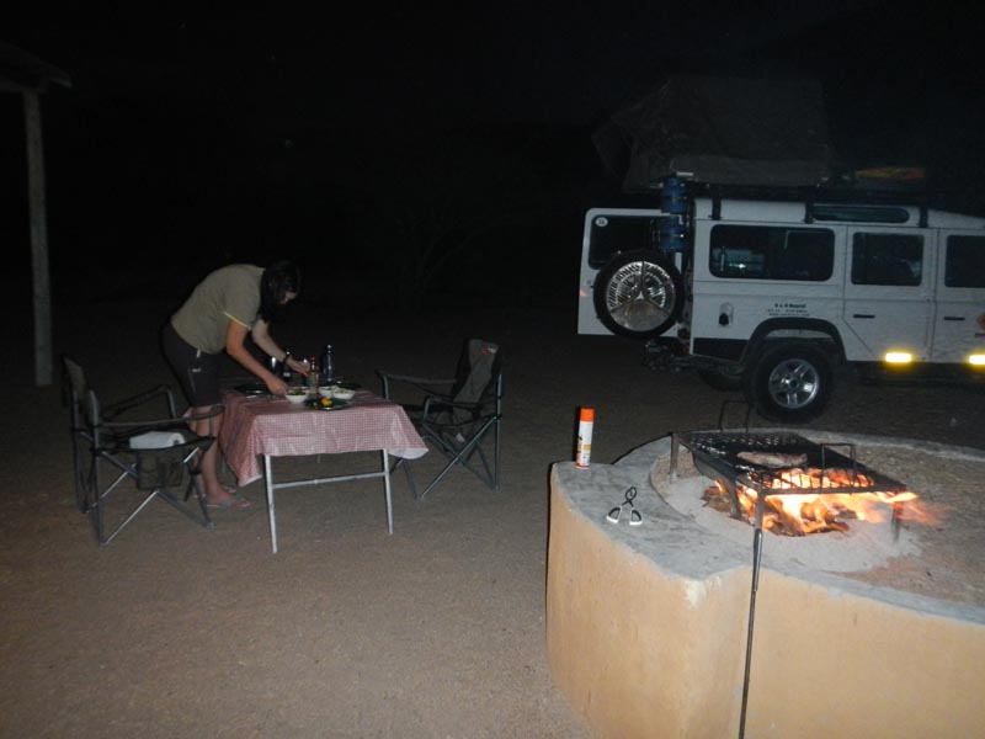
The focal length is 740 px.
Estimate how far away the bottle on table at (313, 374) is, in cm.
419.9
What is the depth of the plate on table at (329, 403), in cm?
394.5
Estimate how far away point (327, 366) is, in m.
4.709
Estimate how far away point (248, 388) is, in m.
4.426
